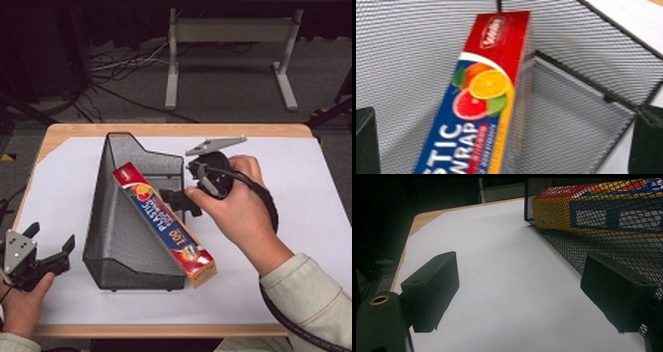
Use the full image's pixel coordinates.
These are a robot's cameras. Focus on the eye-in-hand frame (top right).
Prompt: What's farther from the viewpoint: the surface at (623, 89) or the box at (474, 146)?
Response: The surface at (623, 89).

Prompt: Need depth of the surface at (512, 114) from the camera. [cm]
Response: 22.2 centimetres.

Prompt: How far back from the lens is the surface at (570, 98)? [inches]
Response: 12.9 inches.

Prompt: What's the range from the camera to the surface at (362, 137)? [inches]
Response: 3.2 inches.

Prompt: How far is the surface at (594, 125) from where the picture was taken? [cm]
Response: 31.0 centimetres.

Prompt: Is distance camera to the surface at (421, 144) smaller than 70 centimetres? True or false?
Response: True.

